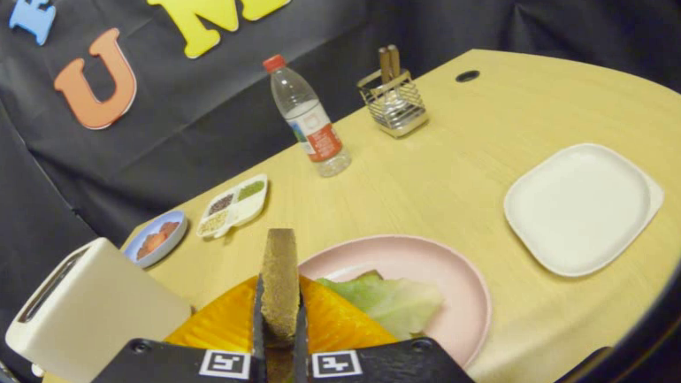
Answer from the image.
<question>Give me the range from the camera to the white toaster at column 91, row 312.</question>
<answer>6.2 inches</answer>
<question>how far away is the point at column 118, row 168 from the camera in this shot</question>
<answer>28.3 inches</answer>
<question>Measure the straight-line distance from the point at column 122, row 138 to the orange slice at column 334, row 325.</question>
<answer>36.2 inches</answer>
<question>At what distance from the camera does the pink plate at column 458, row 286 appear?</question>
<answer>7.6 inches</answer>
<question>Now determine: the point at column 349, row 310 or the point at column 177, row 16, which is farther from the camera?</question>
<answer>the point at column 177, row 16</answer>
